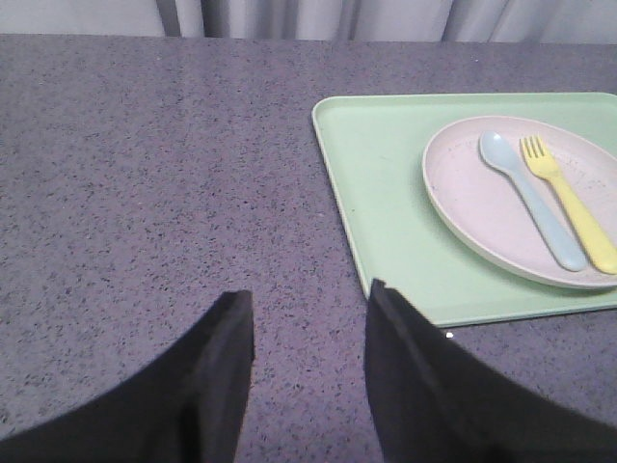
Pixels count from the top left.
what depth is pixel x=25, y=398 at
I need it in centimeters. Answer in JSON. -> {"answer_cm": 27.2}
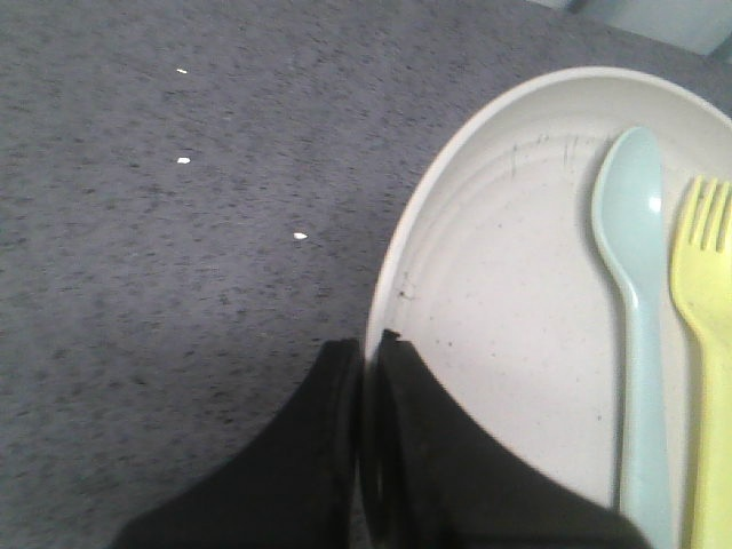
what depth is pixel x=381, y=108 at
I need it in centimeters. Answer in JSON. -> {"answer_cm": 36.2}
